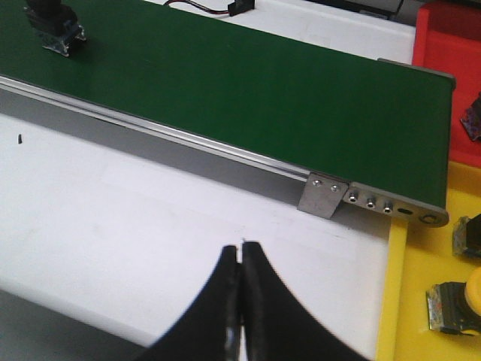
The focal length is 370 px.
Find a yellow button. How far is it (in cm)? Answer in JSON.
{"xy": [473, 285], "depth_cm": 25.7}
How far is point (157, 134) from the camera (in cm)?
33.7
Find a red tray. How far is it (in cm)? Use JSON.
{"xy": [448, 28], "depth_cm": 49.9}
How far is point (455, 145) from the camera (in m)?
0.409
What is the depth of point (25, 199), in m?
0.363
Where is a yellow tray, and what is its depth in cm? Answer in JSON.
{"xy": [422, 261], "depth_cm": 34.2}
